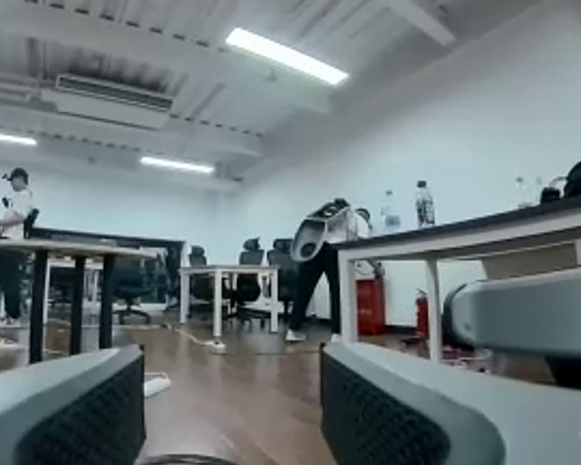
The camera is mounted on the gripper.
In terms of depth, which comes first from the camera: the spot at pixel 84,80 or the spot at pixel 506,106?
[A] the spot at pixel 506,106 [B] the spot at pixel 84,80
A
Along the viewing direction, how far away is the spot at pixel 442,196?
[A] 5.29 meters [B] 9.36 meters [C] 2.98 meters [D] 16.59 meters
C
Quick one: depth of the spot at pixel 102,160?
[A] 2.75 meters [B] 7.85 meters [C] 1.62 meters [D] 4.64 meters
D
